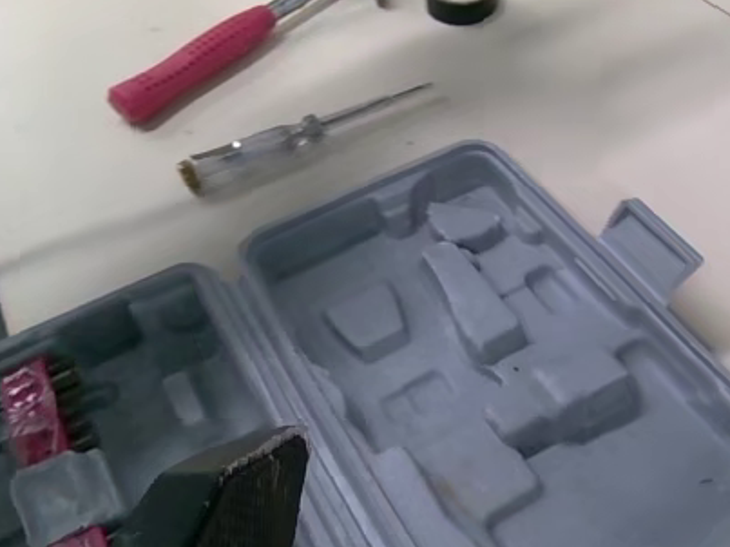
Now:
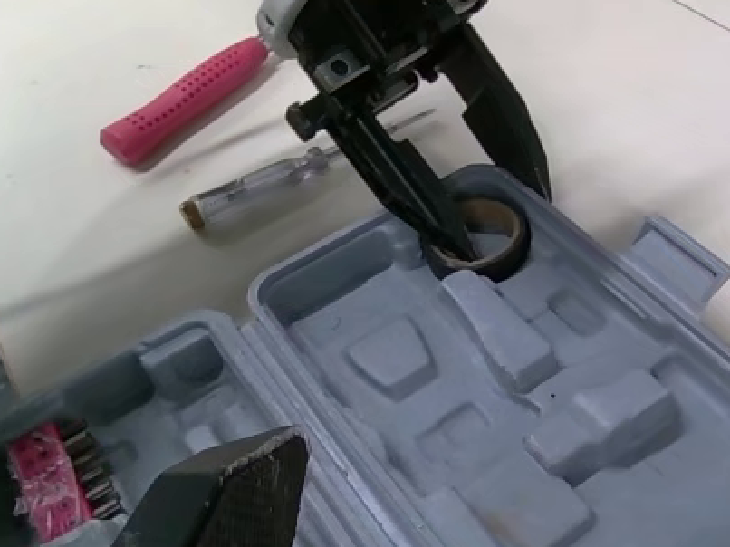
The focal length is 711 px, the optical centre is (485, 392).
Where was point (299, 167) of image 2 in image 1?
[295, 134]
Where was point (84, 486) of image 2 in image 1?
[64, 420]
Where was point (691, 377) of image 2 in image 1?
[654, 362]
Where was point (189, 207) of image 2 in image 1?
[186, 166]
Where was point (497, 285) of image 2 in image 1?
[476, 258]
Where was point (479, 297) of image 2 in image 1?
[456, 270]
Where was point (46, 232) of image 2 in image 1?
[57, 181]
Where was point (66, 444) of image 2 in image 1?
[52, 380]
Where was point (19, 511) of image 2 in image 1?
[1, 437]
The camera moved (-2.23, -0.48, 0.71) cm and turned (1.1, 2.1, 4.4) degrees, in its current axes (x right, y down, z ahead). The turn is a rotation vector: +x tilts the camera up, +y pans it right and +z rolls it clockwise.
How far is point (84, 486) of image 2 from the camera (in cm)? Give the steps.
In image 1: (64, 420)
Lens distortion: small
With the camera's turn undone = (64, 420) rotated by (-1.1, -2.1, -4.4) degrees = (31, 468)
Shift in x = 31 - 84 = -53 px
Pixels from centre = 31 - 485 = -454 px
Depth = (focal length * move right - pixels from centre * move ahead) / shift = (711 * (-2.23) - (-454) * 0.71) / (-53) = (-1585.53 - (-322.34)) / (-53) = -1263.19 / (-53) = 23.8 cm
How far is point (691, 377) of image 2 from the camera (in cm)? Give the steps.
In image 1: (654, 362)
Lens distortion: small
With the camera's turn undone = (654, 362) rotated by (-1.1, -2.1, -4.4) degrees = (624, 364)
Shift in x = 624 - 691 = -67 px
Pixels from centre = 624 - 485 = 139 px
Depth = (focal length * move right - pixels from centre * move ahead) / shift = (711 * (-2.23) - 139 * 0.71) / (-67) = (-1585.53 - 98.69) / (-67) = -1684.22 / (-67) = 25.1 cm
